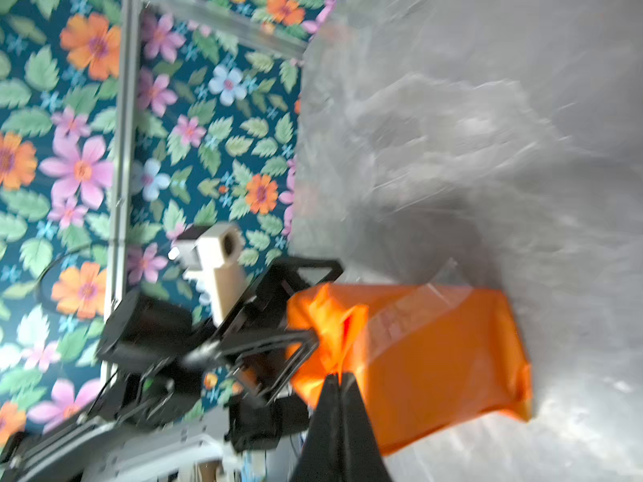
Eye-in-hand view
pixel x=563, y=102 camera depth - 174 millimeters
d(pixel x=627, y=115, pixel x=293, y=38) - 767 millimeters
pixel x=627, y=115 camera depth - 144 millimeters
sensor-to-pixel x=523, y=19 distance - 200 millimeters
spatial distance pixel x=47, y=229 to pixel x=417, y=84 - 772 millimeters
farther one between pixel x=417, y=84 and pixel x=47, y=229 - pixel x=47, y=229
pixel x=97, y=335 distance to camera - 670 millimeters
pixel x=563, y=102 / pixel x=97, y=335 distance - 899 millimeters
